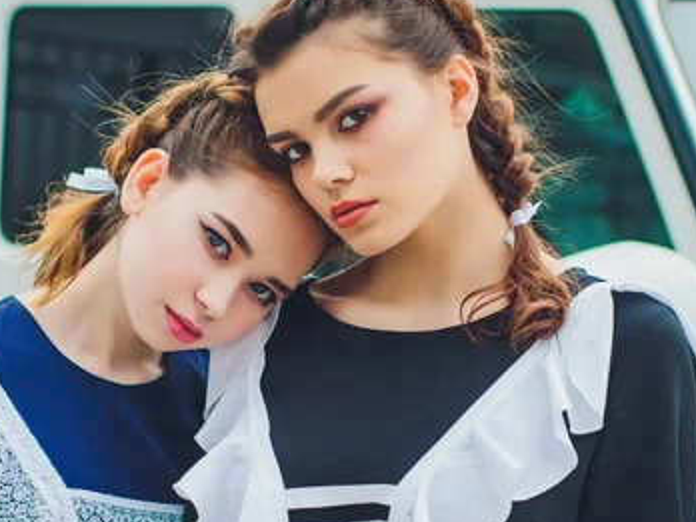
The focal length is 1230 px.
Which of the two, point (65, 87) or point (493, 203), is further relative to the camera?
point (65, 87)

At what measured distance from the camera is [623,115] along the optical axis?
7.37ft

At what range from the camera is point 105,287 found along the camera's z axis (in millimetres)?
1687

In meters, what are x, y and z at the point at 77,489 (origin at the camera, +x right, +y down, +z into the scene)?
(-0.34, 0.29, 1.55)

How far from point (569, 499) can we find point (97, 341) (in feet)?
2.24

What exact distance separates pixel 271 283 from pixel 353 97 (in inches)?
10.9

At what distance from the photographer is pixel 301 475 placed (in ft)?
4.59

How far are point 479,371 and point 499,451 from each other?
115mm

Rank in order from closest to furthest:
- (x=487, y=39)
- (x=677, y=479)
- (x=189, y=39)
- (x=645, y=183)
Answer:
(x=677, y=479) → (x=487, y=39) → (x=645, y=183) → (x=189, y=39)

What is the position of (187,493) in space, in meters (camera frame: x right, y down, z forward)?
(-0.19, 0.27, 1.45)

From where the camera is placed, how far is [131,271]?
1576 millimetres

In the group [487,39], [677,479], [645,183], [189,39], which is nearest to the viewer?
[677,479]

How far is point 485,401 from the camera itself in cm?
137

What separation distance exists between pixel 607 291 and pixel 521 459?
21cm

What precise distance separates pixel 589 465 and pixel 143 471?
0.59m

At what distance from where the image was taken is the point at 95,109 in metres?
3.03

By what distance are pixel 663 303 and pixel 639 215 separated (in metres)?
0.92

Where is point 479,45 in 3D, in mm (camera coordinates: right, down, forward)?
(158, -260, 1499)

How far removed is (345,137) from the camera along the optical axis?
1.38 m

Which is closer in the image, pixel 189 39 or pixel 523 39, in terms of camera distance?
pixel 523 39

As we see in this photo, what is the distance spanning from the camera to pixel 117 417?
1.60m

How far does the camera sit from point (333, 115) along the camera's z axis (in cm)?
138

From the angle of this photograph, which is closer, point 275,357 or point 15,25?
point 275,357
